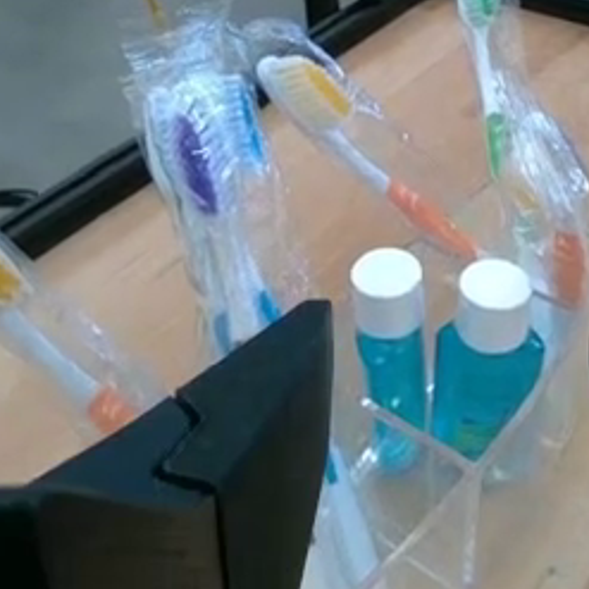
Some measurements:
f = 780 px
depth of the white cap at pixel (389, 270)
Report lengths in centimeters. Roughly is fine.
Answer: 24 centimeters.
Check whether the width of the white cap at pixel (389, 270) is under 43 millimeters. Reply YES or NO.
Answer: YES.
